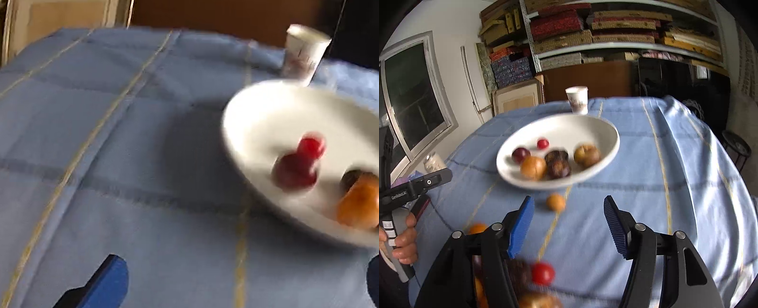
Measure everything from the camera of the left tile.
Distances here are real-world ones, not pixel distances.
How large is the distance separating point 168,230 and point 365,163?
0.796 feet

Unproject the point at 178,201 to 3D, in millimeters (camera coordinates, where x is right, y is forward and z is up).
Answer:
(-10, 246, -39)

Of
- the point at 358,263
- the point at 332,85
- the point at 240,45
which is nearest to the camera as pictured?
the point at 358,263

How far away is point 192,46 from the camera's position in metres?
0.53

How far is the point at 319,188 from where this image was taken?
0.876 feet

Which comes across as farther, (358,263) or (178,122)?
(178,122)

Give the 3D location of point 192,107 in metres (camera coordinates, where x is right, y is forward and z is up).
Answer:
(0.002, 0.362, 0.055)

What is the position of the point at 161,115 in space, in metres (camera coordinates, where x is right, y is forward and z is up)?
(-0.033, 0.344, 0.045)

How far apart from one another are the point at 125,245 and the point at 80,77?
0.919ft

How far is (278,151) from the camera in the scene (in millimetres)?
304

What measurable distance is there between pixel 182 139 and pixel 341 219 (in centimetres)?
17.5

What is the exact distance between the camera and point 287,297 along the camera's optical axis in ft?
0.60

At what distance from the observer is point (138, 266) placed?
0.20 m

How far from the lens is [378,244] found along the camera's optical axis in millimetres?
180

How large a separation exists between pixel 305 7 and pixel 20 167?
1238mm

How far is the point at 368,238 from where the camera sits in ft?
0.61

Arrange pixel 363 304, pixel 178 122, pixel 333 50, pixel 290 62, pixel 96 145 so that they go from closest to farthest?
pixel 363 304
pixel 96 145
pixel 178 122
pixel 290 62
pixel 333 50

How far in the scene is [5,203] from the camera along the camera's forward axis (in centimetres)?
22.5

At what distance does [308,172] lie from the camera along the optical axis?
0.24 meters

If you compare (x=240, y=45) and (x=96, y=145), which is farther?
(x=240, y=45)

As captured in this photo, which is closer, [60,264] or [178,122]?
[60,264]

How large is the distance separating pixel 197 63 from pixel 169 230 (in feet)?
1.06

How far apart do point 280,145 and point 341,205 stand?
0.11m
